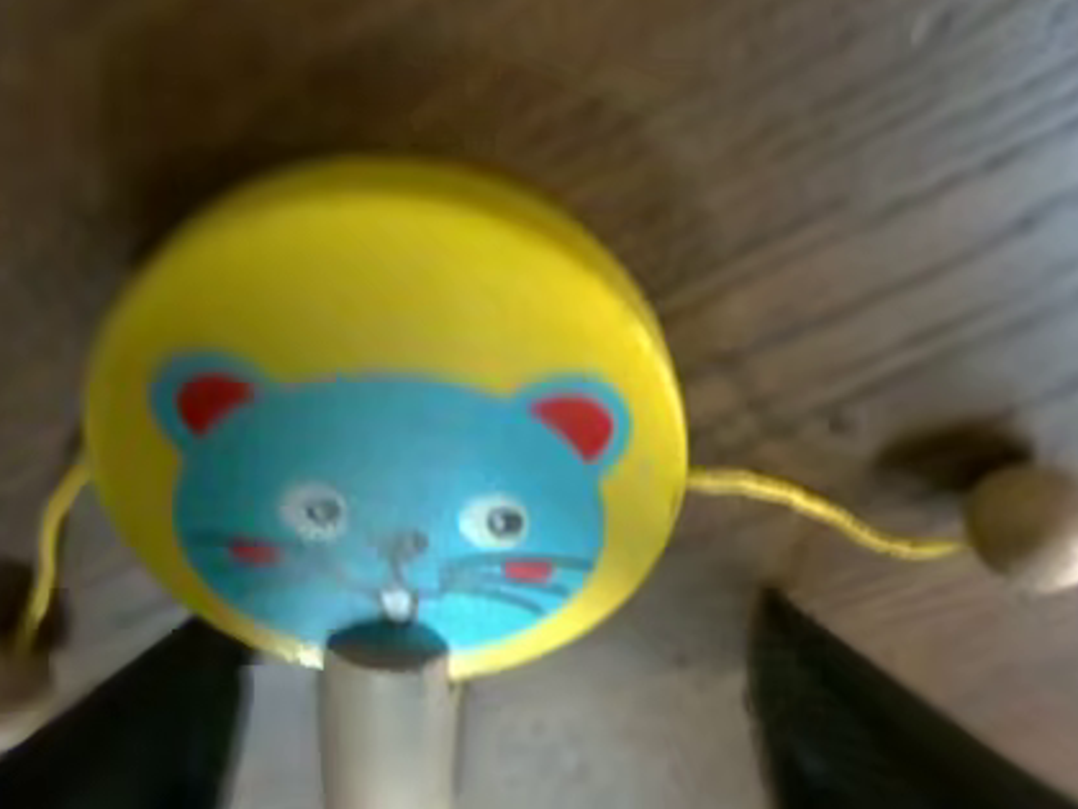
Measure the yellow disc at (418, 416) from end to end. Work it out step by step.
Actual span ≈ 4.8 cm
Endpoints: (88, 389), (684, 439)
Span in pixels = √((684 - 88)² + (439 - 389)²) = 598 px
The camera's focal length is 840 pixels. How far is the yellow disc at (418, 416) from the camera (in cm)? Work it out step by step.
Depth = focal length · actual span / span in pixels = 840 · 4.8 / 598 = 6.7 cm
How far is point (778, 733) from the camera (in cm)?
8.6
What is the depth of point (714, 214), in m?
0.068
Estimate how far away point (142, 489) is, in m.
0.070
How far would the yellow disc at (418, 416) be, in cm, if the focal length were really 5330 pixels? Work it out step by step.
Depth = focal length · actual span / span in pixels = 5330 · 4.8 / 598 = 42.8 cm
